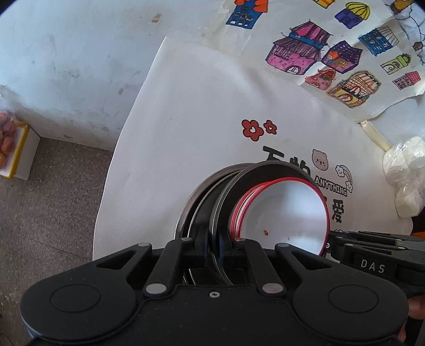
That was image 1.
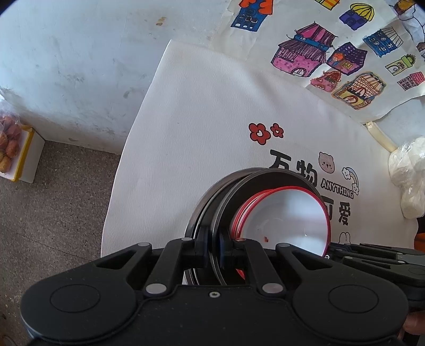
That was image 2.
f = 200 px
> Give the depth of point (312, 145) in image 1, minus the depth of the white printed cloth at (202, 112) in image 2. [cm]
5.1 centimeters
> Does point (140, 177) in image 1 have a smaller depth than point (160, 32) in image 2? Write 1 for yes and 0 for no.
1
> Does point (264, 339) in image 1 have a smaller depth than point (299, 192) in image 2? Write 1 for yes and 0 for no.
1
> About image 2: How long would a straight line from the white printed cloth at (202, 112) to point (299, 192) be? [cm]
14.8 centimeters
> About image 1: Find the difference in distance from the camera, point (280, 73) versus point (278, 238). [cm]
12.3 centimeters
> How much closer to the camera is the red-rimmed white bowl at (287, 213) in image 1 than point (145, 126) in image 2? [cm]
4.0 centimeters
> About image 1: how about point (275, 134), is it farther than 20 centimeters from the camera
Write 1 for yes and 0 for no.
1
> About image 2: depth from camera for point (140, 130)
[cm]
20.4 centimeters
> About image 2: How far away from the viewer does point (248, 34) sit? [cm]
22.6 centimeters
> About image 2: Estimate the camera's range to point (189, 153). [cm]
21.4 centimeters
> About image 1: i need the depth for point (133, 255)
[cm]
8.1 centimeters
